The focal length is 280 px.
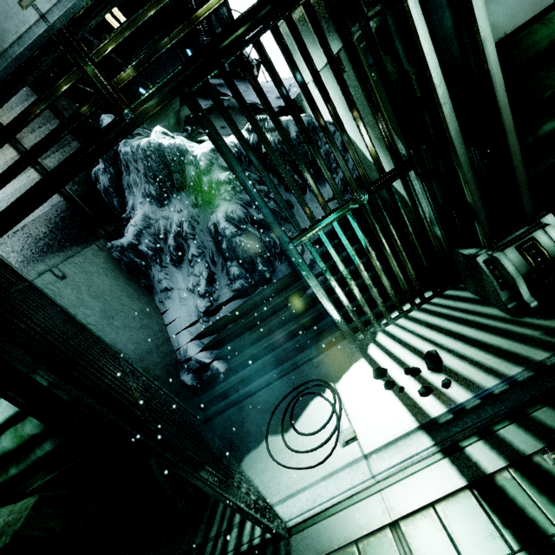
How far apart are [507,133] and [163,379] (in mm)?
4218

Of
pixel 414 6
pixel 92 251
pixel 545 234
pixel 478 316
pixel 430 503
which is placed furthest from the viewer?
pixel 92 251

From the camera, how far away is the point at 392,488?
6.61ft

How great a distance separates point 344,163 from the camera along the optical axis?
2.39 metres

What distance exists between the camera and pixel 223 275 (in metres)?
4.04

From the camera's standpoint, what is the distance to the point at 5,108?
387cm

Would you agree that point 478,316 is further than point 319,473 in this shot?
Yes

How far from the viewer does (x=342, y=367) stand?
10.2 feet

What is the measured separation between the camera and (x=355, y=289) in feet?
9.55

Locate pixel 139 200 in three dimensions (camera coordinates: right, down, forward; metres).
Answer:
(-2.09, -1.16, 4.20)

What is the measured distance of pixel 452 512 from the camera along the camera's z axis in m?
1.75

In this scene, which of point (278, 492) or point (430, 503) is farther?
point (278, 492)

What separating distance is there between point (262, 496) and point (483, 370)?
216cm

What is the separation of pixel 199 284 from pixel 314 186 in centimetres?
236

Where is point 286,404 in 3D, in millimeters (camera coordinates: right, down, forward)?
(104, 1452, 3172)

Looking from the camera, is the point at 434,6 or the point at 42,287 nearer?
the point at 434,6

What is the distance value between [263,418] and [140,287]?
8.65 feet

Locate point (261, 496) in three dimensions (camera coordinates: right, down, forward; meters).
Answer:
(-0.14, 1.90, 2.40)

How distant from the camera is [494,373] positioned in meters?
2.21

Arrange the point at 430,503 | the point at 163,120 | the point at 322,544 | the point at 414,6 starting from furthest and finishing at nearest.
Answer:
1. the point at 163,120
2. the point at 322,544
3. the point at 430,503
4. the point at 414,6

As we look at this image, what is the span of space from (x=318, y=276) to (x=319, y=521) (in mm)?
2467

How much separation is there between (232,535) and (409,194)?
3412mm

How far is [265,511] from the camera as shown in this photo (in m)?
2.07
